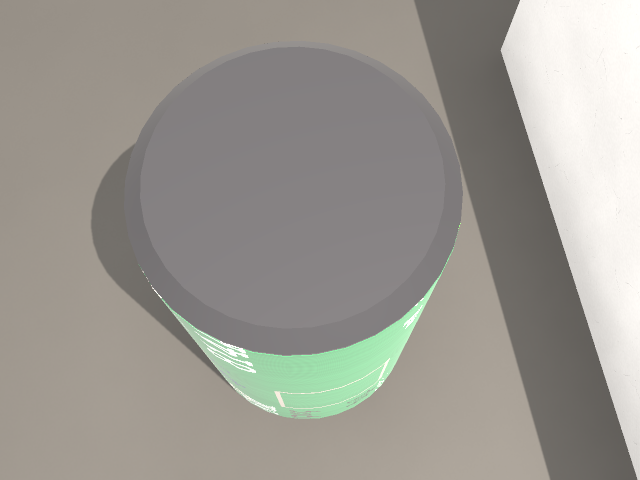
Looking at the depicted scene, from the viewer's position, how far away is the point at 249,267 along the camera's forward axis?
5.56 inches

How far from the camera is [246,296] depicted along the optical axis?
139 mm

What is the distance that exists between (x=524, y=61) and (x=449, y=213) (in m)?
0.148

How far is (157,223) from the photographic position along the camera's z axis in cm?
14.4

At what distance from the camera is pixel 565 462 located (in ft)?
0.811

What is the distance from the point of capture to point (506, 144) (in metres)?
0.283

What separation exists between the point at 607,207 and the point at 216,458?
0.144 meters

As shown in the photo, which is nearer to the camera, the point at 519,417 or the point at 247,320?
the point at 247,320

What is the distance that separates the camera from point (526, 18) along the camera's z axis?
0.264 metres

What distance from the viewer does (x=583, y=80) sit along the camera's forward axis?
0.229 metres

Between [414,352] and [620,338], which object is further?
[414,352]

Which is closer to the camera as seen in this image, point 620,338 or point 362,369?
point 362,369

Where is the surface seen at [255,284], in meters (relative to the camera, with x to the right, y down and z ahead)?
(-0.012, 0.008, 0.140)

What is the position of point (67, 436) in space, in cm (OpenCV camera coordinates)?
(-8.2, 6.4, 25.1)

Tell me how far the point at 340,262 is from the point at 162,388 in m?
0.135

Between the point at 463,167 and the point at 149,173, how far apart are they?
158 millimetres

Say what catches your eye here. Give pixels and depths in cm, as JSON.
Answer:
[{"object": "can", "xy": [295, 219], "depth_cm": 14.4}]

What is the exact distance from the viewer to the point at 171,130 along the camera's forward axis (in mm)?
150
